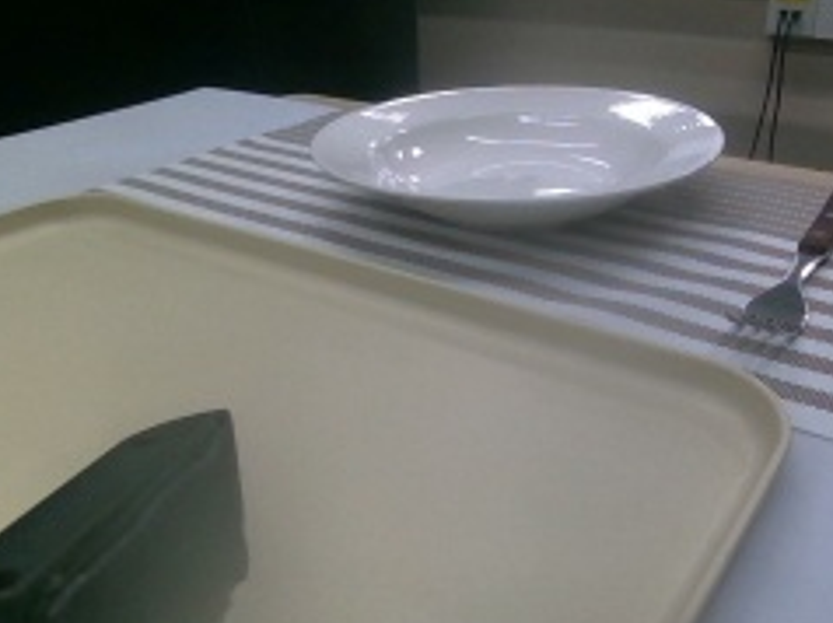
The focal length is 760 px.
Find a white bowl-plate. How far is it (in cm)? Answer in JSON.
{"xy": [516, 145], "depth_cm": 45.6}
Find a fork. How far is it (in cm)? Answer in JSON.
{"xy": [799, 271], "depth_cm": 32.3}
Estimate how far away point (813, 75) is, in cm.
139.0
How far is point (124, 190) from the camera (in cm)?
43.3
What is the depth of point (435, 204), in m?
0.323
